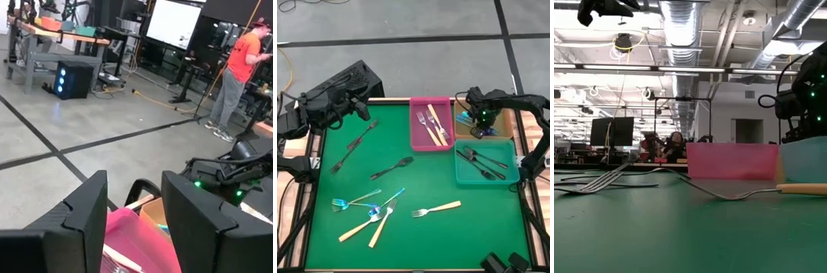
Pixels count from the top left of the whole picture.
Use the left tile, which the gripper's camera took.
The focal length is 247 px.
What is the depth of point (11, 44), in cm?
340.3
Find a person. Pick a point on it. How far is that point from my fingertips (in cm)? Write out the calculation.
Where the fingertips would meet: at (135, 181), depth ≈ 11.0 cm
Person: at (239, 76), depth ≈ 322.0 cm
Forward = object depth − fingertip depth = 322.0 − 11.0 = 311.0 cm
Right of the fingertips ≈ 167.2 cm
Down from the fingertips ≈ -84.6 cm
Distance = √(forward² + right² + down²) = √(311.0² + 167.2² + (-84.6)²) = 363.1 cm
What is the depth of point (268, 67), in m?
4.333
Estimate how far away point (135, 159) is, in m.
2.557
